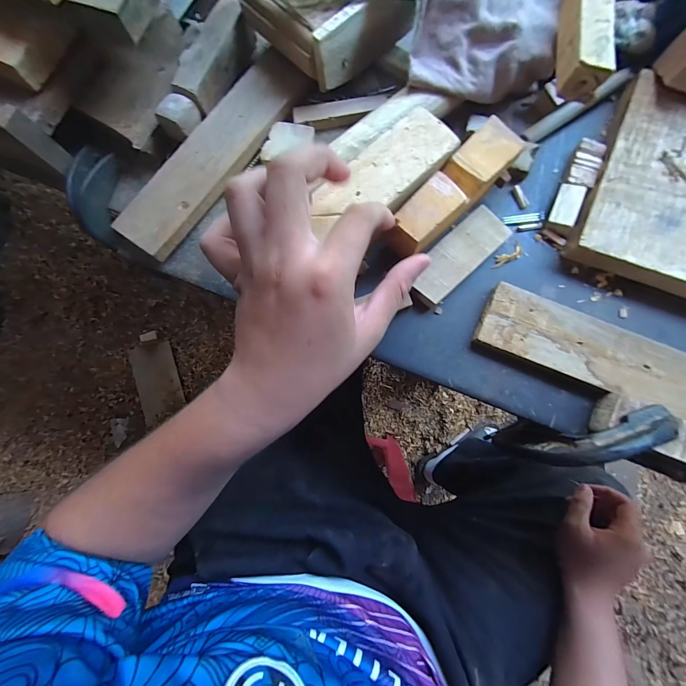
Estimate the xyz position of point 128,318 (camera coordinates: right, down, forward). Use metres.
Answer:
(-0.594, -0.068, 0.868)

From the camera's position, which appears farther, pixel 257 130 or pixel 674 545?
pixel 674 545

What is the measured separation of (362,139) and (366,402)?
0.778 metres

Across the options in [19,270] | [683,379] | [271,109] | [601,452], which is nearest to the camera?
[601,452]

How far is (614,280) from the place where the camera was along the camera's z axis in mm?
237

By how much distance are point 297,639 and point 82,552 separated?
0.161m

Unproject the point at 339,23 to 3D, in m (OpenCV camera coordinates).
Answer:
(-0.002, -0.220, 0.217)

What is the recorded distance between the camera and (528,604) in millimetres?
385

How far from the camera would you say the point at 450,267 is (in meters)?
0.234

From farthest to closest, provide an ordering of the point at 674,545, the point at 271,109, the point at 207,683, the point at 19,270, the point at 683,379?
the point at 674,545, the point at 19,270, the point at 271,109, the point at 683,379, the point at 207,683

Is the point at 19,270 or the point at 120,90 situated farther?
the point at 19,270

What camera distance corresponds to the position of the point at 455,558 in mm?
393

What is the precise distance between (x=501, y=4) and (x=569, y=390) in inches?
10.93

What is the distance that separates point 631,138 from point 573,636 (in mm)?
491

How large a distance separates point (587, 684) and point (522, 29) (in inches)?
23.15

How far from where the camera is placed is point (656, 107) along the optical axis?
0.236 meters

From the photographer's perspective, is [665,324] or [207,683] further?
[665,324]

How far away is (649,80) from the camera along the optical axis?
0.781ft

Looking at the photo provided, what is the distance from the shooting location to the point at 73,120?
25.2 cm

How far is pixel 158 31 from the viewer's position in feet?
0.908

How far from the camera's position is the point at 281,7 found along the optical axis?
224 millimetres

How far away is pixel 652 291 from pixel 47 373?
1.197 m

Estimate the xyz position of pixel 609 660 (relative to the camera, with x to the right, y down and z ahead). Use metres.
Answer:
(0.274, 0.325, 0.322)
